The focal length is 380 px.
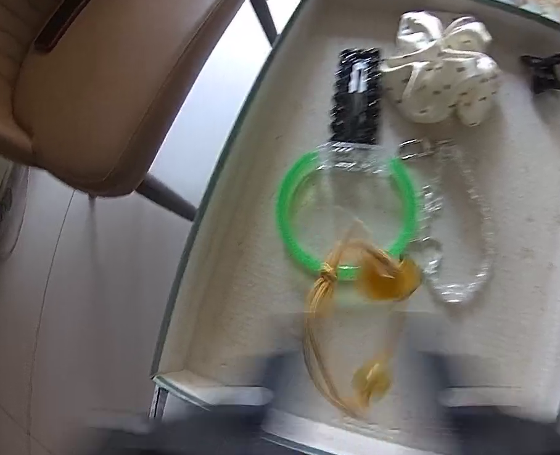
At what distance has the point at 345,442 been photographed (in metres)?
0.176

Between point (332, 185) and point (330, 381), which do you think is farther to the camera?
point (332, 185)

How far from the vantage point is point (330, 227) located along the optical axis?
21.3 centimetres

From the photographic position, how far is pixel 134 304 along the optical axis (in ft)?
2.876

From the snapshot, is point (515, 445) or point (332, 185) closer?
point (515, 445)

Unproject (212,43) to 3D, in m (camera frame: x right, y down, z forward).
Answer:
(-0.105, -0.255, 0.487)

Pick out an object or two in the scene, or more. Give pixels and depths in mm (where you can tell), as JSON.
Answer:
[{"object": "clear chain", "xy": [485, 238]}, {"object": "cream dotted scrunchie", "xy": [443, 71], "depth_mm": 183}, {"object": "black beaded clip", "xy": [357, 95], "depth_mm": 221}, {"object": "green bangle", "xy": [348, 209]}, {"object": "tan chair", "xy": [45, 40]}]

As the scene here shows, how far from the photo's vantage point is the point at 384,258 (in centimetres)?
19.4

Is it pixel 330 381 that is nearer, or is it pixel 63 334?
pixel 330 381

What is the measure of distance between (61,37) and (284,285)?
0.629m

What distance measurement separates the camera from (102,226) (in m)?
0.948

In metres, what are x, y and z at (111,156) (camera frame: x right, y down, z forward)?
(-0.212, -0.084, 0.433)

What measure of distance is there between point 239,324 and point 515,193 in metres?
0.179

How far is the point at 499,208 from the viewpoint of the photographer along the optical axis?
192 mm

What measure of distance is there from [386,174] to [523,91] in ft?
0.381

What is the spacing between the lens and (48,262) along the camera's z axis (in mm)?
977

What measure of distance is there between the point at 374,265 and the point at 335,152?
0.070m

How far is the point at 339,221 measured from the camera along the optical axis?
21.3 centimetres
